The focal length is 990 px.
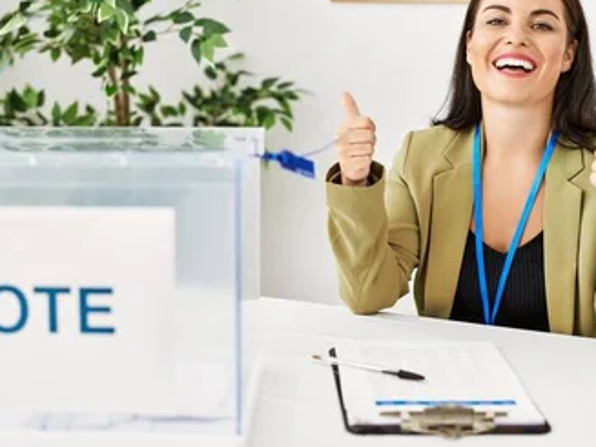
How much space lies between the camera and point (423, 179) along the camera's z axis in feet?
5.31

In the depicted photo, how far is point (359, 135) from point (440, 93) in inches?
53.1

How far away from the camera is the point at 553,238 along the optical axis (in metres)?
1.52

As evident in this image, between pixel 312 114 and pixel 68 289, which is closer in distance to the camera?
pixel 68 289

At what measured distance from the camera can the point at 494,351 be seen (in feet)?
3.98

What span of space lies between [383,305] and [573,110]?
46cm

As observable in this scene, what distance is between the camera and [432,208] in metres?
1.61

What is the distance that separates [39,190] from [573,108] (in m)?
1.00

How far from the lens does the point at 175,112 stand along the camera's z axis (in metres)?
2.69

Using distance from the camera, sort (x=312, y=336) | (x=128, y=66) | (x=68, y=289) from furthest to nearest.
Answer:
(x=128, y=66)
(x=312, y=336)
(x=68, y=289)

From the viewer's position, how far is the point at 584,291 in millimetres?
1499

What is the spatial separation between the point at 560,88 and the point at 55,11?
129cm

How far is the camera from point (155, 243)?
88 cm

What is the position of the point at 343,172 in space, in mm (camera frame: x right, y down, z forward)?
(64, -72, 1392)

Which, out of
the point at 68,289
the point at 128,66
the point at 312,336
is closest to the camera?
the point at 68,289

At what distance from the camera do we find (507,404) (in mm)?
1047

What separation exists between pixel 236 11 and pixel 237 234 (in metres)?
2.02

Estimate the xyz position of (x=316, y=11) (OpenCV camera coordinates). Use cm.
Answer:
(5, -58, 272)

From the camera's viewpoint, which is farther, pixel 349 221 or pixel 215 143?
pixel 349 221

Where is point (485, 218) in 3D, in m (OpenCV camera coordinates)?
(0.30, -0.01, 1.60)

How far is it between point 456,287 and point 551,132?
11.4 inches

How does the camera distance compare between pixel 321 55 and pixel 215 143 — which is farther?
pixel 321 55

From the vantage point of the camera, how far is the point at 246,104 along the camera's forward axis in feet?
8.54
